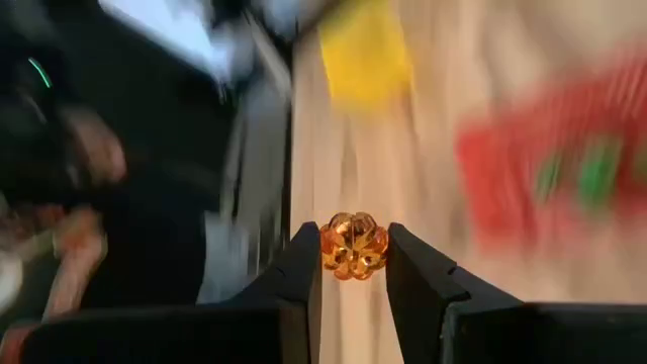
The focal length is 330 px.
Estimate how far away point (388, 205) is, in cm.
38.5
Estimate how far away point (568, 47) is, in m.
0.306
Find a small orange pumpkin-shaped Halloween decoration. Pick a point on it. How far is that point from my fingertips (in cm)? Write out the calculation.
Where the fingertips would meet: at (361, 237), depth ≈ 10.9 cm
Small orange pumpkin-shaped Halloween decoration: at (354, 252), depth ≈ 9.7 cm
Ahead = object depth - fingertip depth = 9.7 - 10.9 = -1.2 cm
Right of the fingertips ≈ -0.3 cm
Down from the fingertips ≈ 0.2 cm
Straight-line distance = √(ahead² + right² + down²) = √((-1.2)² + (-0.3)² + 0.2²) = 1.3 cm
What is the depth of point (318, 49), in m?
0.620
